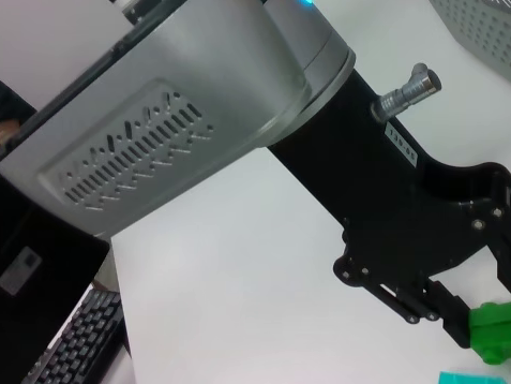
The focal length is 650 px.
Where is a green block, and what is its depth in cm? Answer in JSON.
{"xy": [502, 335], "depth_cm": 29.7}
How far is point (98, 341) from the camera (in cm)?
82.9
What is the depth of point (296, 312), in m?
0.40
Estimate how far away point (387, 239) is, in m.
0.26
